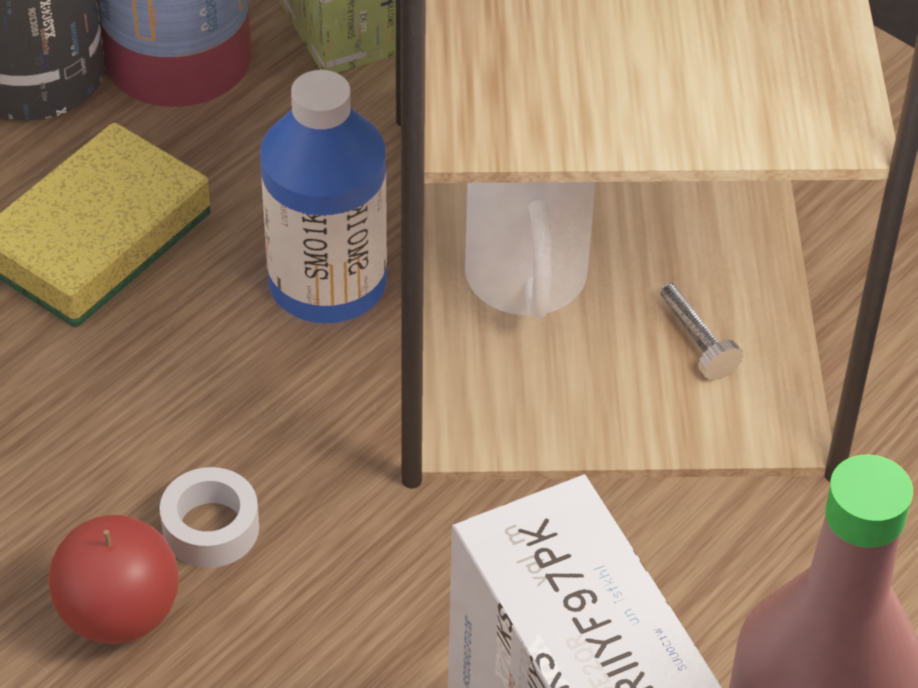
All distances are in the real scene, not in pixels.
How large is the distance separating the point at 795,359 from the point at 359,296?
23.8 centimetres

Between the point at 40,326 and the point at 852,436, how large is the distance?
1.444ft

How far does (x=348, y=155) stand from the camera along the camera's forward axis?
1278mm

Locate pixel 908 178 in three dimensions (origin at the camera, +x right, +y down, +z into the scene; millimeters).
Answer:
(202, -75, 1118)

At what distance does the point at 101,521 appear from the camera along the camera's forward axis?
120.1cm

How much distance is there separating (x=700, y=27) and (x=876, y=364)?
10.10 inches

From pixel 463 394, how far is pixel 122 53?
305mm

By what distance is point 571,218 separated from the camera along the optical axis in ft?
4.28

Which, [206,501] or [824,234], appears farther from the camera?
[824,234]

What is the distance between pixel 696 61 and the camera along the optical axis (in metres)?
1.16

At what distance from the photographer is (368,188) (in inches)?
50.80

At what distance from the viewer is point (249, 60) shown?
148.3cm

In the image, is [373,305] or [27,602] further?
[373,305]

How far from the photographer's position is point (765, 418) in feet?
4.30

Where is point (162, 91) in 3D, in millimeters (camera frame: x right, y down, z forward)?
(-173, -148, 1453)

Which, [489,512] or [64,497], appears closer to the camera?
[489,512]

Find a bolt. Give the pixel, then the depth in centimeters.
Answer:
[714, 351], 131.0 centimeters

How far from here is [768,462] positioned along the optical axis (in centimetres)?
129.1
